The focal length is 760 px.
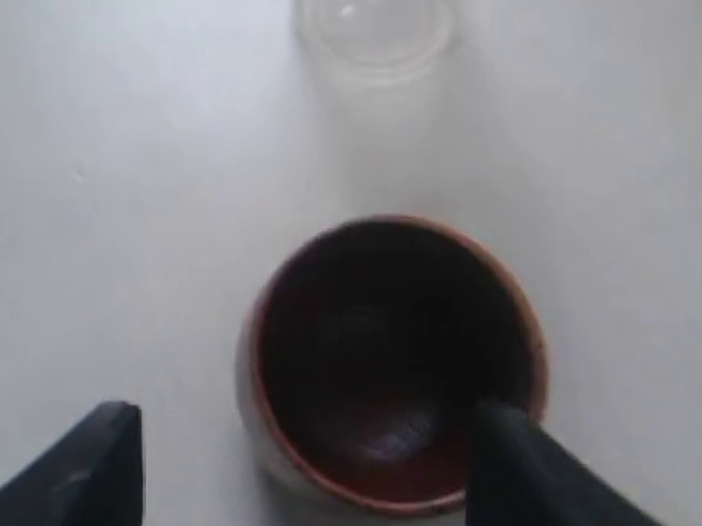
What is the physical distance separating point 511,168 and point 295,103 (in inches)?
3.11

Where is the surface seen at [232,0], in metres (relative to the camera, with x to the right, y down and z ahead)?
(-0.044, -0.096, 0.279)

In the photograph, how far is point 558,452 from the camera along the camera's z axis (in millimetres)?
103

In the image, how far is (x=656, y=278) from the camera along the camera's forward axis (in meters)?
0.263

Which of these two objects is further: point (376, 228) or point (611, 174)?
point (611, 174)

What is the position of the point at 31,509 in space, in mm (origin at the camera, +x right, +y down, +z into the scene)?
(-35, 27, 82)

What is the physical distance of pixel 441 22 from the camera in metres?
0.285

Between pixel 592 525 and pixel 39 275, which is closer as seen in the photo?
pixel 592 525

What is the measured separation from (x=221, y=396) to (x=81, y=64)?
0.418 ft

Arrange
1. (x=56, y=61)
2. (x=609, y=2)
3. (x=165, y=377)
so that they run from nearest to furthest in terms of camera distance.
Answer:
(x=165, y=377)
(x=56, y=61)
(x=609, y=2)

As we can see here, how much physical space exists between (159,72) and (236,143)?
0.039 meters

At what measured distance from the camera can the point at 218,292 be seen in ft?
0.809

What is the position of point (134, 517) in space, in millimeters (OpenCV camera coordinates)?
(-32, 38, 113)

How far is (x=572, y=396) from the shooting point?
24.9 centimetres

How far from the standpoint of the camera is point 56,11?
27.1 cm

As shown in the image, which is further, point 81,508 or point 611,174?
point 611,174

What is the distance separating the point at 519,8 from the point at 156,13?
13.4 centimetres

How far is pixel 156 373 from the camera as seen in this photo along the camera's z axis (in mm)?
237

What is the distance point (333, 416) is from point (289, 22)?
0.144 metres

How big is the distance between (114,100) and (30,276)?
68mm

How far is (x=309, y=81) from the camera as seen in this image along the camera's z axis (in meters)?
0.272

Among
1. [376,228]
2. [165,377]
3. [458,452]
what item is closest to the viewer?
[376,228]

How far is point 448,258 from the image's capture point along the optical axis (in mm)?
184
